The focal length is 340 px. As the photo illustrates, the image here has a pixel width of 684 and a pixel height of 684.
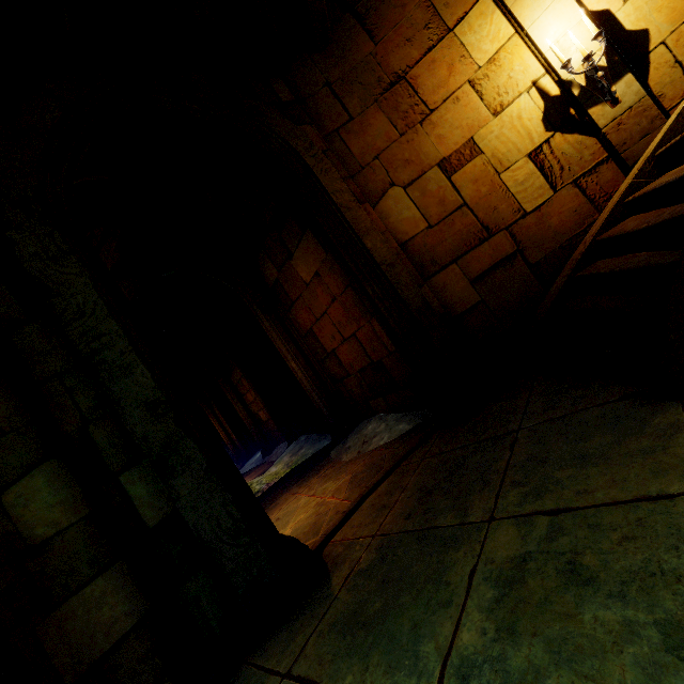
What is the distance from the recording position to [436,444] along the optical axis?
3957mm

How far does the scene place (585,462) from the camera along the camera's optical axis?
2.17 meters

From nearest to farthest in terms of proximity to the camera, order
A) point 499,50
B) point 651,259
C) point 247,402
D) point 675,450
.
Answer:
point 675,450 < point 651,259 < point 499,50 < point 247,402

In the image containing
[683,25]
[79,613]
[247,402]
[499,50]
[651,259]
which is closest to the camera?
[79,613]

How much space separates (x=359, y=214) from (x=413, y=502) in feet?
11.6

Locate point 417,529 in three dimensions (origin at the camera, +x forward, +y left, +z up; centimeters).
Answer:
(264, -58, -145)

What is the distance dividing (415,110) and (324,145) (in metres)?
1.36

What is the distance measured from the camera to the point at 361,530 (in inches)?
125

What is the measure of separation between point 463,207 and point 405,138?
1.28m

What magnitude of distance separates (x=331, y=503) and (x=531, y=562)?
3.13 metres

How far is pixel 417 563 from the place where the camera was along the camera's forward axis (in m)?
2.28

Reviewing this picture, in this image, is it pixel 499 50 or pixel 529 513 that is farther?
pixel 499 50

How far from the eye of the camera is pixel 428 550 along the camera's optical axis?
233 cm

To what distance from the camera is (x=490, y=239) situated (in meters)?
4.71

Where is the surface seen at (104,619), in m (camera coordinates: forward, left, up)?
(2.26, 1.57, -1.83)

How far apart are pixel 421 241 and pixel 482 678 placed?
4435 mm

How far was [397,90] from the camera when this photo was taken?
482 centimetres

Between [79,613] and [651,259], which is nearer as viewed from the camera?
[79,613]

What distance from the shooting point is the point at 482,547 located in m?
2.05

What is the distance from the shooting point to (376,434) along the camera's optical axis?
5938mm

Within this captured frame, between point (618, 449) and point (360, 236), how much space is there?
3.45m

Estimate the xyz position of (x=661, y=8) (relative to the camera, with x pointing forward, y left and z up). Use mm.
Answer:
(3611, -3369, 3527)
